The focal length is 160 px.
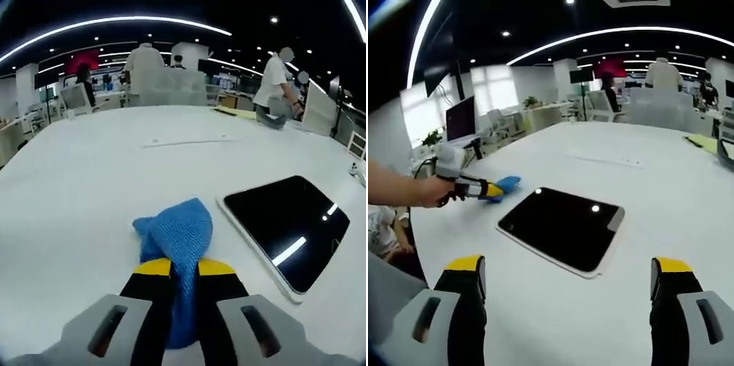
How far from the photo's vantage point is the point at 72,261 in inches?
4.73

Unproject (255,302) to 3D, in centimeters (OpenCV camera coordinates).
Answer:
(3.3, 5.3, 5.2)

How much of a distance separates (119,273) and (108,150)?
0.277m

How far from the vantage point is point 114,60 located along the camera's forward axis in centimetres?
442.9

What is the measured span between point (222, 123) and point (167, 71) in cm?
60.0

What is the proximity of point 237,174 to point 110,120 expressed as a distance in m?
0.523

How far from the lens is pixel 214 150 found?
0.351 metres

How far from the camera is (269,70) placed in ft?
3.678

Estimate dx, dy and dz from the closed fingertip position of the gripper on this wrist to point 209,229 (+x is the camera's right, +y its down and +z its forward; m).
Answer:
(0.027, -0.016, 0.002)

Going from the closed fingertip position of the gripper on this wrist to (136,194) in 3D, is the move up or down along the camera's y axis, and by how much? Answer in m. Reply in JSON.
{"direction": "up", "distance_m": 0.038}

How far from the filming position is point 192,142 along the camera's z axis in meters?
0.382

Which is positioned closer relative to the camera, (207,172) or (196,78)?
(207,172)

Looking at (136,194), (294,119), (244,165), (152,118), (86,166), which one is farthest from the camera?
(294,119)

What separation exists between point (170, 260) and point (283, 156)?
1.338 feet

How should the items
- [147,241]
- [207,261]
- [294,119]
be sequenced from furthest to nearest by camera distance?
[294,119] > [147,241] > [207,261]

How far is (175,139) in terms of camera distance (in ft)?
1.278

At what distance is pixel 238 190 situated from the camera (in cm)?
23.5

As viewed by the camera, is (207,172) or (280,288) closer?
(280,288)

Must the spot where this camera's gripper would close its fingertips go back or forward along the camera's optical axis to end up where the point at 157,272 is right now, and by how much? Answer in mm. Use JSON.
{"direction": "back", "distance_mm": 39}

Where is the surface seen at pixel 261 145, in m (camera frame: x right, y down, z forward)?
(0.225, -0.109, 0.418)

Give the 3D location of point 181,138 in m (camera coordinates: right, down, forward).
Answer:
(-0.005, -0.113, 0.399)

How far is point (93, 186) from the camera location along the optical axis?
22.1 cm

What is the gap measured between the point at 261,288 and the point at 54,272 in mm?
203

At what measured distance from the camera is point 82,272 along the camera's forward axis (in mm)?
114

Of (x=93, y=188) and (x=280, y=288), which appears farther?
(x=93, y=188)

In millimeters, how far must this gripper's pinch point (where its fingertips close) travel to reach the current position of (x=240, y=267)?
69

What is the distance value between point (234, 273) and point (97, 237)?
142 mm
